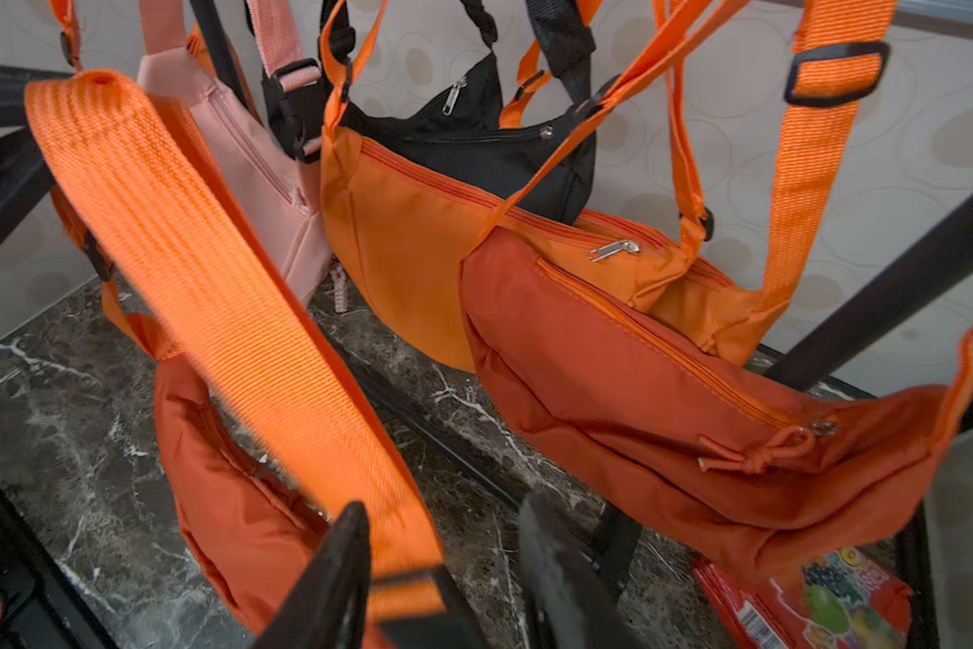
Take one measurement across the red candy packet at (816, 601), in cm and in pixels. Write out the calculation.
Physical size ≈ 18.2 cm
Opposite edges: (711, 601), (908, 601)
Size in pixels = 908 - 711 = 197 px
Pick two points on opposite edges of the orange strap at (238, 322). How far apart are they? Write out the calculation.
Physical size ≈ 4.2 cm
Opposite edges: (191, 358), (285, 287)
Size in pixels = √((285 - 191)² + (358 - 287)²) = 118 px
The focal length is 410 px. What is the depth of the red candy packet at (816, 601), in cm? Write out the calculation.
Depth = focal length × physical size / size in pixels = 410 × 18.2 / 197 = 37.9 cm
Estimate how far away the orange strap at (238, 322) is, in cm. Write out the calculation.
Depth = focal length × physical size / size in pixels = 410 × 4.2 / 118 = 14.6 cm
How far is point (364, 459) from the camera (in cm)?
15.8
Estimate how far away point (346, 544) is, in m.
0.08
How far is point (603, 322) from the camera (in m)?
0.28
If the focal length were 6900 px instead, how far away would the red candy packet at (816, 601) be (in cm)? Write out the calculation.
Depth = focal length × physical size / size in pixels = 6900 × 18.2 / 197 = 637.5 cm
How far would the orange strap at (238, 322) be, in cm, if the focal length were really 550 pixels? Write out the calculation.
Depth = focal length × physical size / size in pixels = 550 × 4.2 / 118 = 19.6 cm
